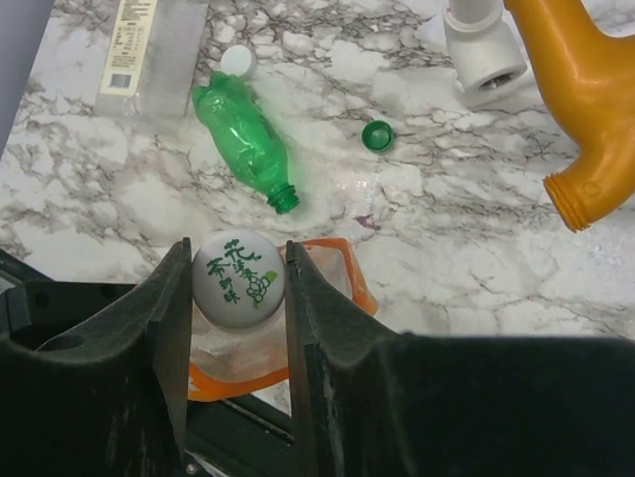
Printing this photo line by line beginning at the top, would the slim green bottle at [249, 143] start printing later than the small white cap at [238, 61]?
yes
Trimming the picture from its right side, which would disappear sooner: the orange tap or the slim green bottle at [249, 143]?
the orange tap
Scanning sideways across the image, starting from which edge, left or right, would the orange tap turn up later?
left
A gripper starting at the camera moves straight at a fixed speed. Which of the small white cap at [238, 61] or the orange tap takes more time to reach?
the small white cap
With a gradient filter shading the upper part of the frame, which of the small white cap at [238, 61] or the slim green bottle at [249, 143] receives heavier shading?
the small white cap
If a grayscale depth render shows close things white and distant things black, which would be whiter, the orange tap or the slim green bottle at [249, 143]?
the orange tap
